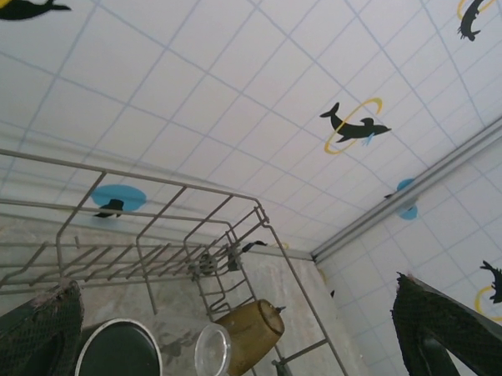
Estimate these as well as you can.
Q: If this photo were mirrored left-to-right, would the amber-brown translucent tumbler at 256,333 appear on the left or right of the black round mug at 119,356?
A: left
Q: If someone looks at this photo as it is, which side, left or right, should they search for the black round mug at 119,356?
A: left
